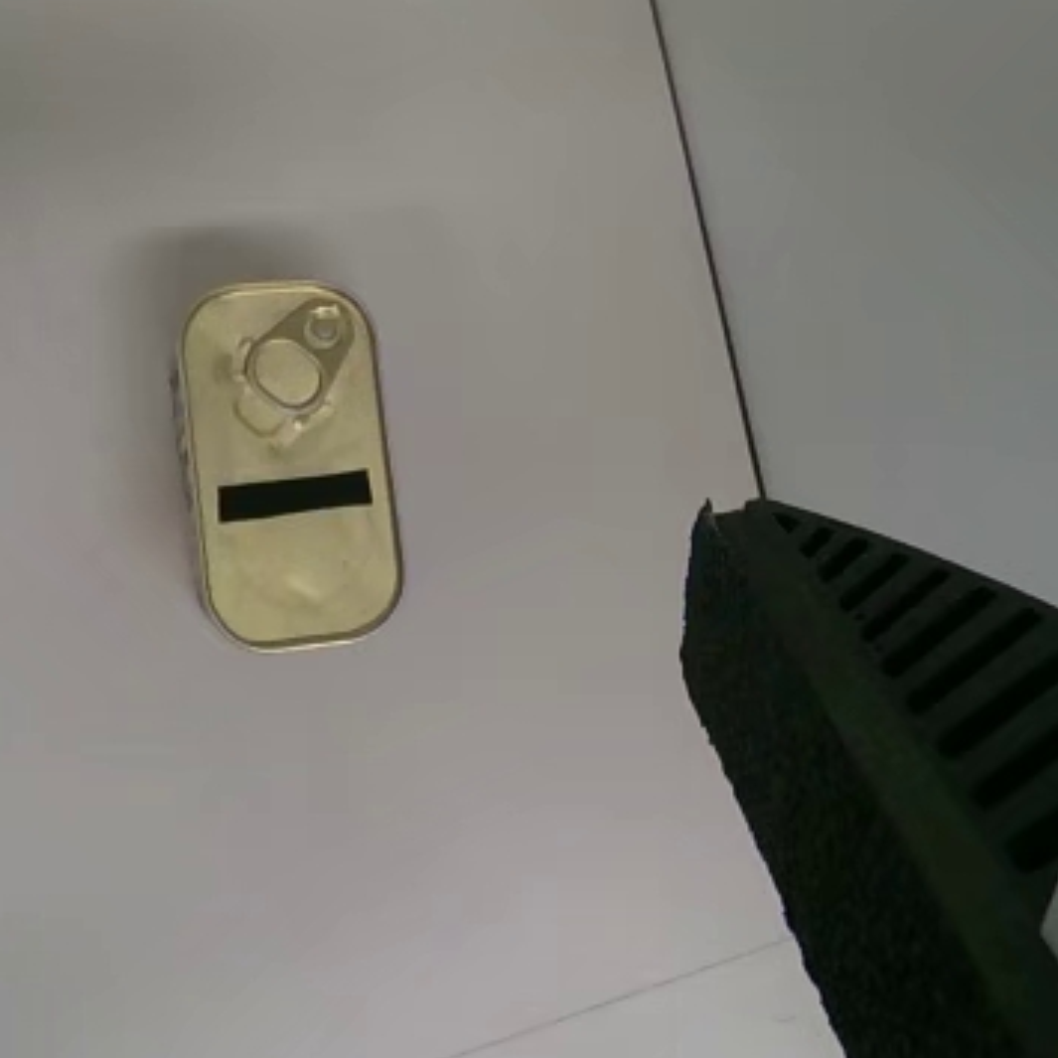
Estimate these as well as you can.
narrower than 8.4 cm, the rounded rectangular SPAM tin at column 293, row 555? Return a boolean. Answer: true
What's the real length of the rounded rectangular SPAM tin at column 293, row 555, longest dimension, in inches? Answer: It measures roughly 4.0 in.
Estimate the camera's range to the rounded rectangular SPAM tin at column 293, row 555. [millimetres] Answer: Maybe 323 mm.
